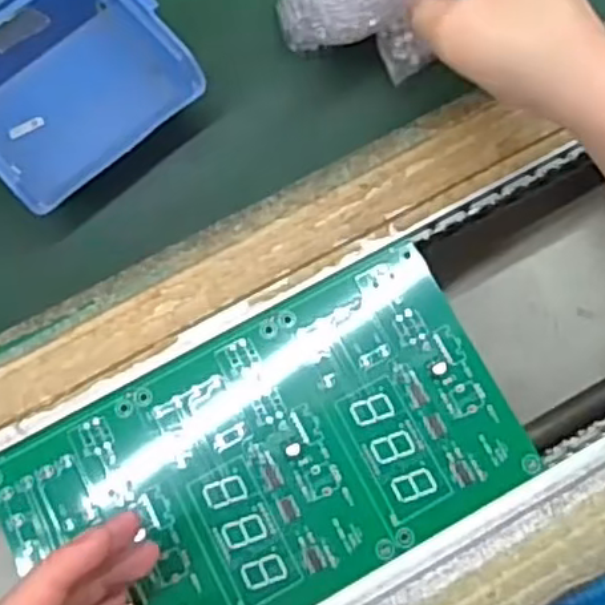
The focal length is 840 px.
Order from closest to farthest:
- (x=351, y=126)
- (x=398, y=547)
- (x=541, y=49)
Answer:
(x=541, y=49) < (x=398, y=547) < (x=351, y=126)

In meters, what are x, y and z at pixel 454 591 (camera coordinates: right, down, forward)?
(0.066, 0.123, 0.373)

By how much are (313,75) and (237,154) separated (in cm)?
5.8

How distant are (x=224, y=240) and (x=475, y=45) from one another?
0.497ft

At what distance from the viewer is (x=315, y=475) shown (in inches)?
15.56

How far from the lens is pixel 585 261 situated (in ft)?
1.678

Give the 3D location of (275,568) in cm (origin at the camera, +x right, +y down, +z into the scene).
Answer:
(-1.2, 11.8, 39.0)

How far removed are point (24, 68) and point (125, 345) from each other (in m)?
0.156

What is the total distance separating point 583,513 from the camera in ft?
1.236

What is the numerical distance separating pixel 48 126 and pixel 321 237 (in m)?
0.153

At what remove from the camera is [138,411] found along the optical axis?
1.331ft

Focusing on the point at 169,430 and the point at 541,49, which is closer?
the point at 541,49

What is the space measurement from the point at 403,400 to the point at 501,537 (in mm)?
73

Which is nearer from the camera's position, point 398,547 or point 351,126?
point 398,547

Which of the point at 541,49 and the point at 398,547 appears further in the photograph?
the point at 398,547

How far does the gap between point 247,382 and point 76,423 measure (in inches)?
3.25

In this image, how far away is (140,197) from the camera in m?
0.423

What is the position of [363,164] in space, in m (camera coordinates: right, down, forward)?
(0.030, -0.069, 0.412)

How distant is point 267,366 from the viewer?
406mm

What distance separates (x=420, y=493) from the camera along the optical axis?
392 mm

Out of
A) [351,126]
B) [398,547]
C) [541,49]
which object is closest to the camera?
[541,49]

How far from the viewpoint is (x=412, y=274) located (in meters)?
0.410

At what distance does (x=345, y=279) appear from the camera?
1.355 feet
